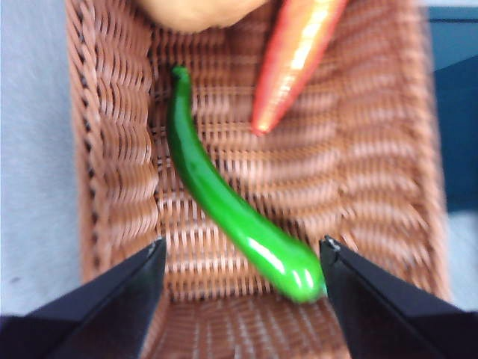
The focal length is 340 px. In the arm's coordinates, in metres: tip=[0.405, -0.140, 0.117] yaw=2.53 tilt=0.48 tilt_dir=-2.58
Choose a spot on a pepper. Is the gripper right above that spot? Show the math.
Pepper: pixel (232, 206)
Where the gripper would land: (221, 235)
Offset right in the picture ≈ 0.005 m
Offset up in the picture ≈ 0.017 m
Picture right, in the arm's axes = (cos(yaw), sin(yaw)) = (cos(2.53), sin(2.53)) = (-0.819, 0.574)
Picture up, in the arm's axes = (-sin(yaw), cos(yaw)) = (-0.574, -0.819)
Move = offset right · picture right + offset up · picture up = 0.005 · (-0.819, 0.574) + 0.017 · (-0.574, -0.819) = (-0.014, -0.011) m
Goal = tip + move = (0.405, -0.140) + (-0.014, -0.011) = (0.391, -0.151) m
Length of the move = √((-0.014)² + (-0.011)²) = 0.018 m
Lined up (within 0.02 m)? 0.018 < 0.02, so yes
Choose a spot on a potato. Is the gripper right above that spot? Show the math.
Potato: pixel (198, 11)
Where the gripper would land: (221, 235)
Offset right in the picture ≈ -0.016 m
Offset up in the picture ≈ 0.123 m
Picture right, in the arm's axes = (cos(yaw), sin(yaw)) = (cos(2.53), sin(2.53)) = (-0.819, 0.574)
Picture up, in the arm's axes = (-sin(yaw), cos(yaw)) = (-0.574, -0.819)
Move = offset right · picture right + offset up · picture up = -0.016 · (-0.819, 0.574) + 0.123 · (-0.574, -0.819) = (-0.057, -0.110) m
Goal = tip + move = (0.405, -0.140) + (-0.057, -0.110) = (0.348, -0.250) m
Length of the move = √((-0.057)² + (-0.110)²) = 0.124 m
Lined up (within 0.02 m)? 0.124 ≥ 0.02, so no
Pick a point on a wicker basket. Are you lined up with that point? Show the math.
Wicker basket: pixel (113, 188)
Where the gripper would land: (221, 235)
Offset right in the picture ≈ -0.056 m
Offset up in the picture ≈ 0.026 m
Picture right, in the arm's axes = (cos(yaw), sin(yaw)) = (cos(2.53), sin(2.53)) = (-0.819, 0.574)
Picture up, in the arm's axes = (-sin(yaw), cos(yaw)) = (-0.574, -0.819)
Move = offset right · picture right + offset up · picture up = -0.056 · (-0.819, 0.574) + 0.026 · (-0.574, -0.819) = (0.031, -0.053) m
Goal = tip + move = (0.405, -0.140) + (0.031, -0.053) = (0.436, -0.193) m
Length of the move = √(0.031² + (-0.053)²) = 0.061 m
Lined up (within 0.02 m)? 0.061 ≥ 0.02, so no
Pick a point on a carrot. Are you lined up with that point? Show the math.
Carrot: pixel (295, 63)
Where the gripper would land: (221, 235)
Offset right in the picture ≈ 0.044 m
Offset up in the picture ≈ 0.104 m
Picture right, in the arm's axes = (cos(yaw), sin(yaw)) = (cos(2.53), sin(2.53)) = (-0.819, 0.574)
Picture up, in the arm's axes = (-sin(yaw), cos(yaw)) = (-0.574, -0.819)
Move = offset right · picture right + offset up · picture up = 0.044 · (-0.819, 0.574) + 0.104 · (-0.574, -0.819) = (-0.096, -0.060) m
Goal = tip + move = (0.405, -0.140) + (-0.096, -0.060) = (0.309, -0.200) m
Length of the move = √((-0.096)² + (-0.060)²) = 0.113 m
Lined up (within 0.02 m)? 0.113 ≥ 0.02, so no
